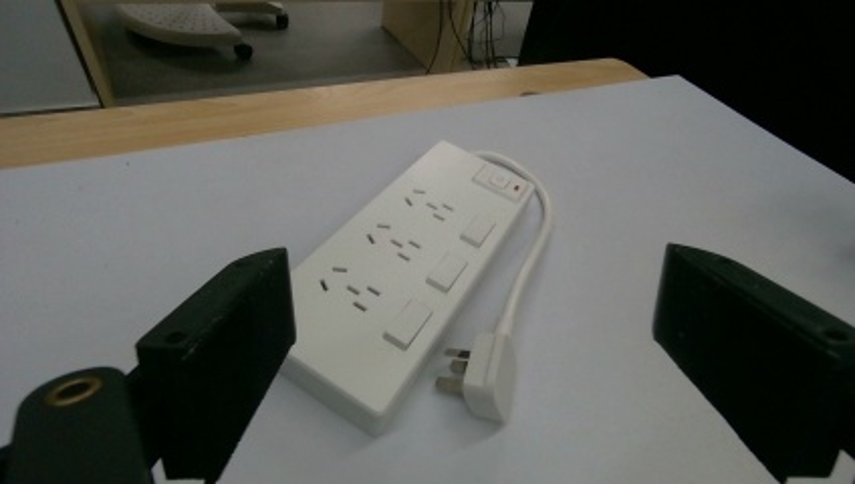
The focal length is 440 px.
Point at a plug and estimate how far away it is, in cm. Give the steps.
Location: (484, 366)
Endpoints: (471, 410), (483, 332)
Size in pixels = sqrt((483 - 471)^2 + (410 - 332)^2) = 79 px
Real size: about 3.8 cm
Depth = focal length * real size / size in pixels = 440 * 3.8 / 79 = 21.2 cm
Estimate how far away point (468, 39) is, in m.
1.687
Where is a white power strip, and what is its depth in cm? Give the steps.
Location: (384, 281)
Endpoints: (333, 234), (456, 312)
Size in pixels = sqrt((456 - 333)^2 + (312 - 234)^2) = 146 px
Real size: about 8.7 cm
Depth = focal length * real size / size in pixels = 440 * 8.7 / 146 = 26.2 cm
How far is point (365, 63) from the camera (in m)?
1.779
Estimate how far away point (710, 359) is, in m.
0.081
